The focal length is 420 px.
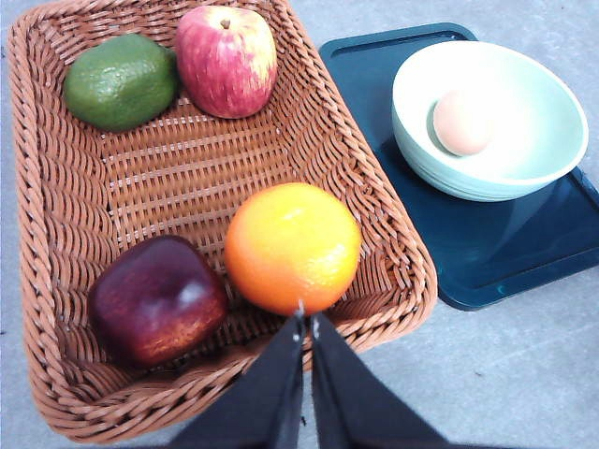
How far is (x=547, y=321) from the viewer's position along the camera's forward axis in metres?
0.288

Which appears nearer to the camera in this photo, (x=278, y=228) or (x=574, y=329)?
(x=278, y=228)

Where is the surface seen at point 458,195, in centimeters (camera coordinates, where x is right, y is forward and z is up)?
(10.5, 30.5, 2.0)

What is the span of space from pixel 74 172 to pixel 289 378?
9.33 inches

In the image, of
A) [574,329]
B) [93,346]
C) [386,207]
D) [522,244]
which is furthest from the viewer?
[522,244]

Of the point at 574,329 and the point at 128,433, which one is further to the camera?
the point at 574,329

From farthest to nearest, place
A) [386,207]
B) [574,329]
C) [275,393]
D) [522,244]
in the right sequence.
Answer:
1. [522,244]
2. [574,329]
3. [386,207]
4. [275,393]

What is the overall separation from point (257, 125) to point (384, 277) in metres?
0.163

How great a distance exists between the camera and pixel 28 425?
0.225 m

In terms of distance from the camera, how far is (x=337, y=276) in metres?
0.219

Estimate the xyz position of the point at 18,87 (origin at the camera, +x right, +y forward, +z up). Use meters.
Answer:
(-0.180, 0.261, 0.084)

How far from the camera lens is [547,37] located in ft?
1.481

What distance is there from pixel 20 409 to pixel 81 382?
0.075 meters

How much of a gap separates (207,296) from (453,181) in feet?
0.584

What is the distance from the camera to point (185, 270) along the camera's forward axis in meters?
0.206

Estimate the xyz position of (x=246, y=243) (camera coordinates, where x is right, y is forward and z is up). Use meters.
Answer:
(-0.034, 0.221, -0.010)

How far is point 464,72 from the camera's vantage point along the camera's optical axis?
352mm

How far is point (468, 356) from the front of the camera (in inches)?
10.64

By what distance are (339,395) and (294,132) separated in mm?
255

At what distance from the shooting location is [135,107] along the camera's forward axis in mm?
291

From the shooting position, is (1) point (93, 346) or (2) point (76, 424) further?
(1) point (93, 346)

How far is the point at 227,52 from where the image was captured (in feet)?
0.908

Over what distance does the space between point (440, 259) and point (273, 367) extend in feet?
0.754
